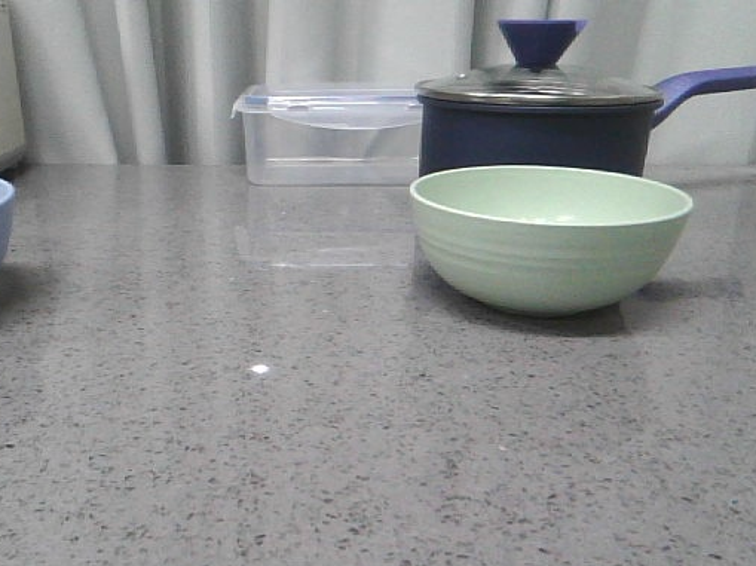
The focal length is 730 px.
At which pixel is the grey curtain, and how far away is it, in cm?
(64, 80), 71.6 cm
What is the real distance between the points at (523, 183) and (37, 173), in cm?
52.4
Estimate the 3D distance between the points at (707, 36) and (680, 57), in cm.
2.9
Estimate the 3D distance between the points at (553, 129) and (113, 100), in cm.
51.3
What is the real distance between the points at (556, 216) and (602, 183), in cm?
3.0
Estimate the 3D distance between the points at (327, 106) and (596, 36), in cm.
30.7
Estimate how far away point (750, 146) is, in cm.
75.9
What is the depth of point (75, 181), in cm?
75.3
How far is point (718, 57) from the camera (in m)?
0.74
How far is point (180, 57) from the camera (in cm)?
78.3
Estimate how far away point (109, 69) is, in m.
0.78
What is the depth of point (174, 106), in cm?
83.3
